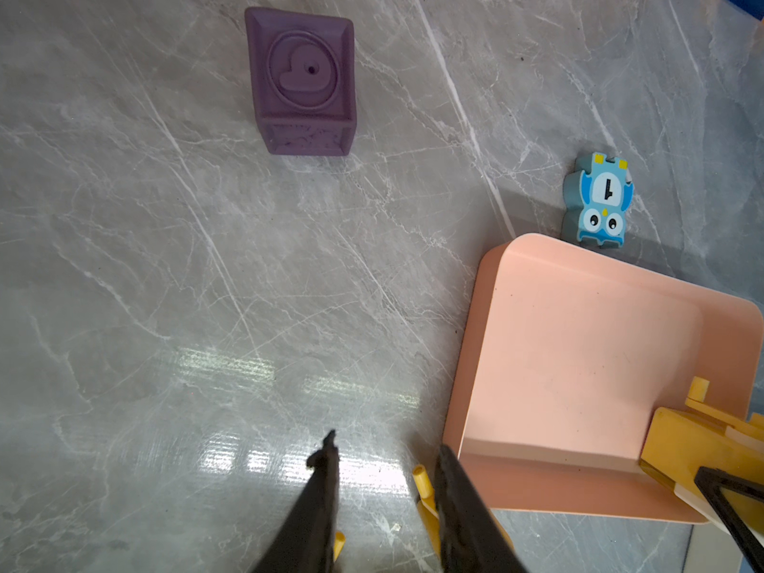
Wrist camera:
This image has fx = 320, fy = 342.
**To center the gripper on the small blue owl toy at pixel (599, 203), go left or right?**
Going by the photo, right.

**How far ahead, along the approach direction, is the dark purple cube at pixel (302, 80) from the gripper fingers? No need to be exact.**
14 centimeters or so.

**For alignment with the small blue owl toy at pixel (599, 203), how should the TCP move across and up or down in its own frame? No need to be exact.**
Go 17 centimeters right and 2 centimeters up.

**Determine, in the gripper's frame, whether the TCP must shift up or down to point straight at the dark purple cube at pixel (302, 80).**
The gripper should go up.

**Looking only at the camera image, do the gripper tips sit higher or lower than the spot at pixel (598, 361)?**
In the camera image, the gripper tips appear lower than the spot at pixel (598, 361).

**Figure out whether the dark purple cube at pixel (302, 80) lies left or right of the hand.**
I'd say left.

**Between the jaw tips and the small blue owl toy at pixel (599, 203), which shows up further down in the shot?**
The jaw tips are further down in the shot.

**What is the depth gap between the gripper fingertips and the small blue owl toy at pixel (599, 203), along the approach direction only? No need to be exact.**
Roughly 20 centimeters ahead of the tips.

